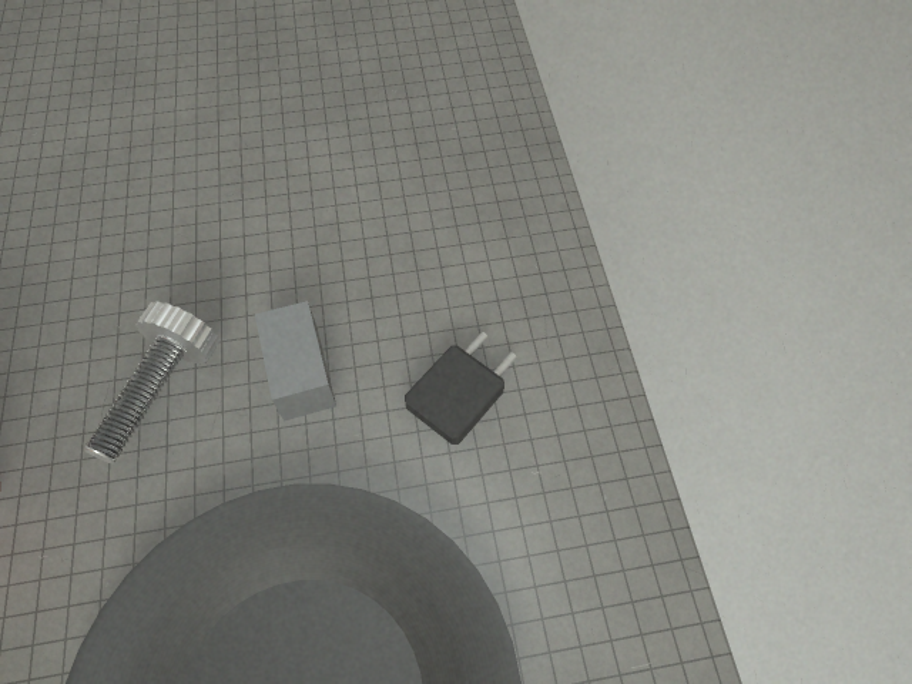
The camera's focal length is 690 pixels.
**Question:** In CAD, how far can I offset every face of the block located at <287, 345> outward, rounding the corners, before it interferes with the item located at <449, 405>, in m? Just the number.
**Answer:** 0.035

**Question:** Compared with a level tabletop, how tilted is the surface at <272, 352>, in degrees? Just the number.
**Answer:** 0

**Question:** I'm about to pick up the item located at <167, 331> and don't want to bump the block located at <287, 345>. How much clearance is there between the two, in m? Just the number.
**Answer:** 0.021

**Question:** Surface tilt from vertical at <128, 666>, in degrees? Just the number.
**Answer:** 69

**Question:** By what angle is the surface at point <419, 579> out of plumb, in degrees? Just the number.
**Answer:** 69

